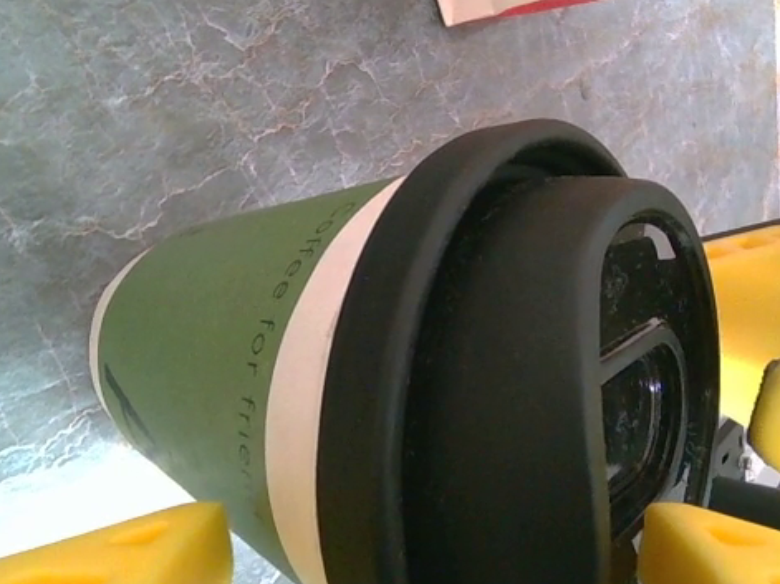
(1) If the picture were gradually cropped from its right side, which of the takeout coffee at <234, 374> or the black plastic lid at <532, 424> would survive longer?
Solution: The takeout coffee.
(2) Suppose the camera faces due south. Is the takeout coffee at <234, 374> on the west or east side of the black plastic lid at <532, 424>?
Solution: East.
